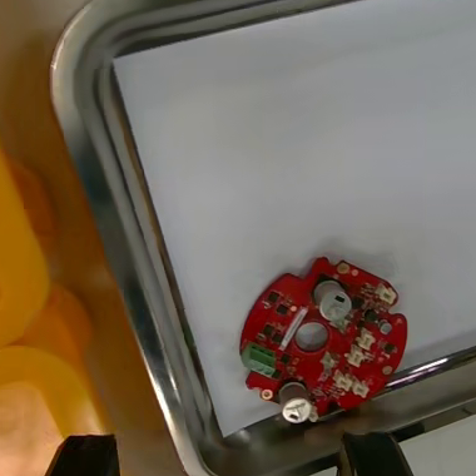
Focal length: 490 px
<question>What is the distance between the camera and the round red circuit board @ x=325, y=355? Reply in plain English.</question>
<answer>The camera is 27.0 cm from the round red circuit board @ x=325, y=355.</answer>
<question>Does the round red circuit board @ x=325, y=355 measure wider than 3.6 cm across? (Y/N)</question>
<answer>Y</answer>
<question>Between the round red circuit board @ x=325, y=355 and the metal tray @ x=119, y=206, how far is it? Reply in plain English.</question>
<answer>About 14.4 cm.</answer>
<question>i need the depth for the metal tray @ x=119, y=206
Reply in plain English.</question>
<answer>That's 20.1 cm.</answer>
